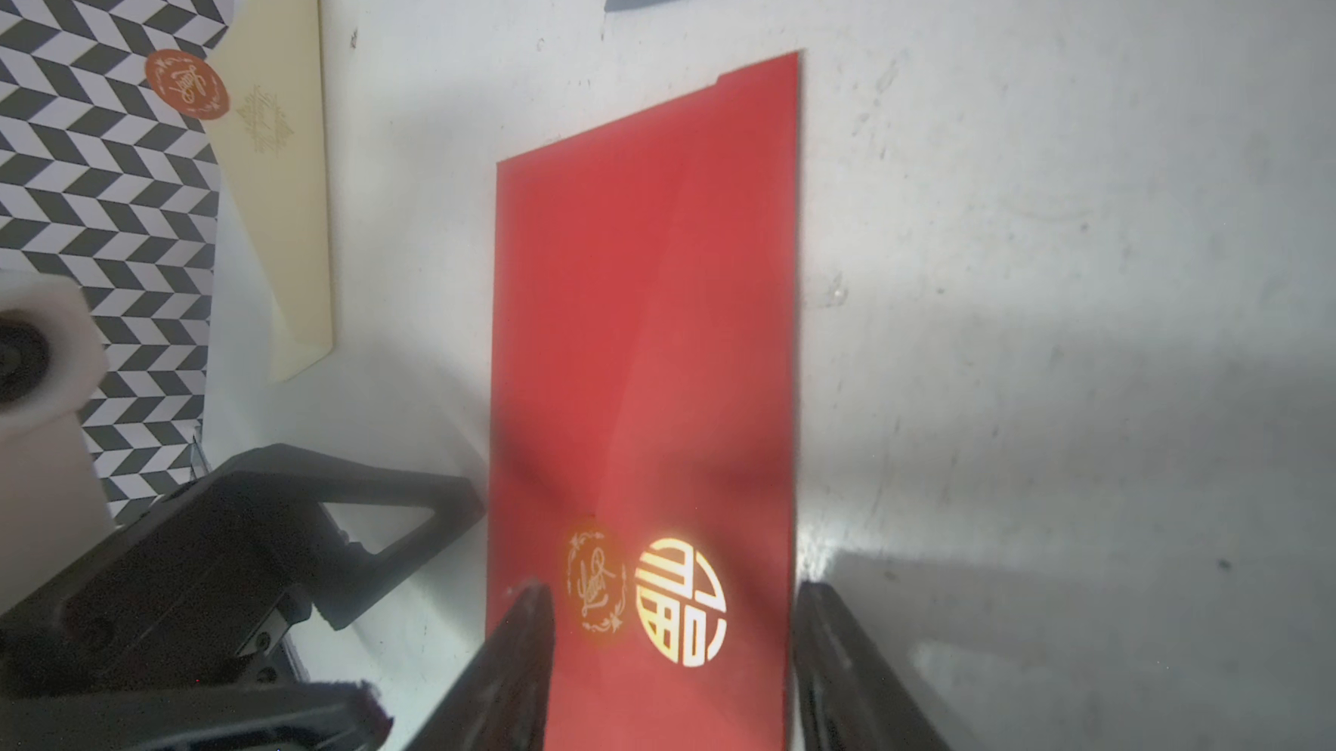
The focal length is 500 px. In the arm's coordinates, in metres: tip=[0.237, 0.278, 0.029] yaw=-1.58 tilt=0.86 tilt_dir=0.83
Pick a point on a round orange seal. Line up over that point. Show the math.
Round orange seal: at (598, 585)
Going straight down, the gripper lands at: (706, 571)
Offset right in the picture ≈ -0.034 m
Offset up in the picture ≈ -0.012 m
Picture right, in the arm's axes = (cos(yaw), sin(yaw)) = (cos(-1.58), sin(-1.58)) = (-0.009, -1.000)
Picture up, in the arm's axes = (-sin(yaw), cos(yaw)) = (1.000, -0.009)
Move = offset right × picture right + offset up × picture up = -0.034 × (-0.009, -1.000) + (-0.012) × (1.000, -0.009) = (-0.012, 0.034) m
New position = tip + move = (0.237, 0.278) + (-0.012, 0.034) = (0.225, 0.312) m
Distance to move = √((-0.012)² + 0.034²) = 0.036 m
Lined up before the move (within 0.02 m)? 0.036 ≥ 0.02, so no
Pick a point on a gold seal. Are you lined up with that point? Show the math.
Gold seal: at (683, 613)
Going straight down, the gripper lands at: (706, 571)
Offset right in the picture ≈ -0.007 m
Offset up in the picture ≈ -0.010 m
Picture right, in the arm's axes = (cos(yaw), sin(yaw)) = (cos(-1.58), sin(-1.58)) = (-0.009, -1.000)
Picture up, in the arm's axes = (-sin(yaw), cos(yaw)) = (1.000, -0.009)
Move = offset right × picture right + offset up × picture up = -0.007 × (-0.009, -1.000) + (-0.010) × (1.000, -0.009) = (-0.010, 0.007) m
New position = tip + move = (0.237, 0.278) + (-0.010, 0.007) = (0.227, 0.285) m
Distance to move = √((-0.010)² + 0.007²) = 0.012 m
Lined up (within 0.02 m)? 0.012 < 0.02, so yes
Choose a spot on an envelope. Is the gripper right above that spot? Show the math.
Envelope: at (265, 138)
Going straight down, the gripper lands at: (706, 571)
Offset right in the picture ≈ -0.242 m
Offset up in the picture ≈ 0.142 m
Picture right, in the arm's axes = (cos(yaw), sin(yaw)) = (cos(-1.58), sin(-1.58)) = (-0.009, -1.000)
Picture up, in the arm's axes = (-sin(yaw), cos(yaw)) = (1.000, -0.009)
Move = offset right × picture right + offset up × picture up = -0.242 × (-0.009, -1.000) + 0.142 × (1.000, -0.009) = (0.144, 0.241) m
New position = tip + move = (0.237, 0.278) + (0.144, 0.241) = (0.381, 0.519) m
Distance to move = √(0.144² + 0.241²) = 0.281 m
Lined up (within 0.02 m)? 0.281 ≥ 0.02, so no
